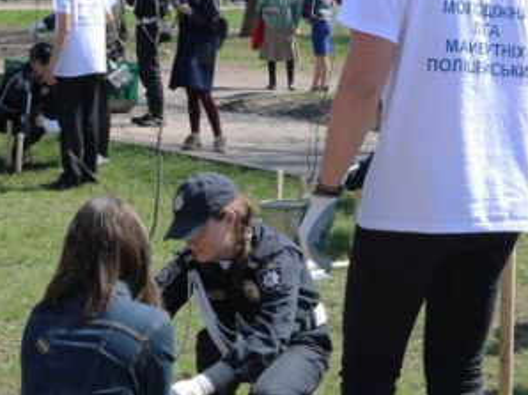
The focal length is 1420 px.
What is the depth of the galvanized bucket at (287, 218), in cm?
859.4
